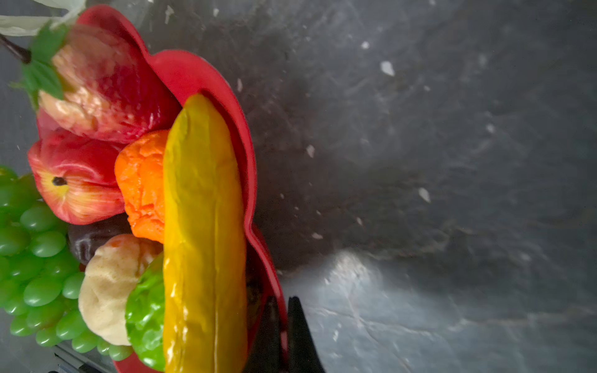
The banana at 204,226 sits 3 inches from the camera.
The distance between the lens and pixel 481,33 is 3 inches.
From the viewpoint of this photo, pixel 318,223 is 5 inches away.
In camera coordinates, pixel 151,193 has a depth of 4 inches.
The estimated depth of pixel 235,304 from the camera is 3 inches.
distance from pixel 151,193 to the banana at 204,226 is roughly 2 inches
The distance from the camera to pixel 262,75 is 5 inches.
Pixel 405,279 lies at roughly 4 inches from the camera.
